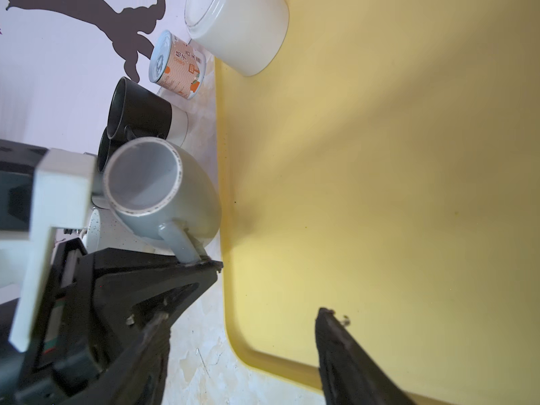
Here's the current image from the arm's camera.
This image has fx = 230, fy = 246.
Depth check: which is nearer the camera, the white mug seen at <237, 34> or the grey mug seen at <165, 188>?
Looks like the grey mug.
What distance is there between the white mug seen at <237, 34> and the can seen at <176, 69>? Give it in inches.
They're about 6.1 in apart.
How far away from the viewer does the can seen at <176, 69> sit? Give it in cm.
Close to 31.4 cm.
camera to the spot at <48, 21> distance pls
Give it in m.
Approximately 0.349 m.
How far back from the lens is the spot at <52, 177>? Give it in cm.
8.5 cm, roughly.
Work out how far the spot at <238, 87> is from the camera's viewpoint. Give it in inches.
It's about 11.0 in away.
